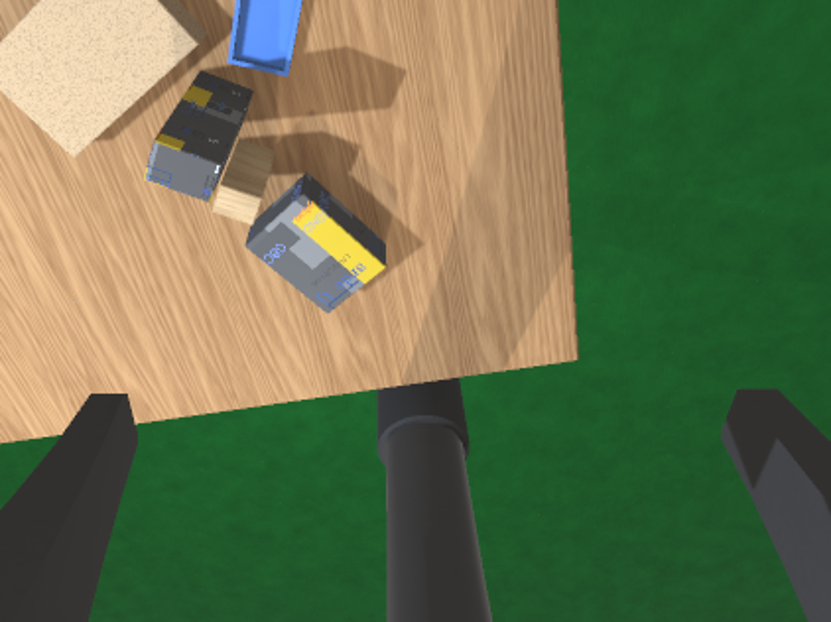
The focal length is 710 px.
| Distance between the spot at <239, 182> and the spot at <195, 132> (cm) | 6.3 |
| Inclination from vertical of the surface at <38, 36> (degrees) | 90 |
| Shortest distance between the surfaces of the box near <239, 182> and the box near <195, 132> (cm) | 1.3 |
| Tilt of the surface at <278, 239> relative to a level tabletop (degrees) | 0 |
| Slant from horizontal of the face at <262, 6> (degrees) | 0 |
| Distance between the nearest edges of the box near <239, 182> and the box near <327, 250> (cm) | 1.9 |
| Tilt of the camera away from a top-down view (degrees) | 36 |
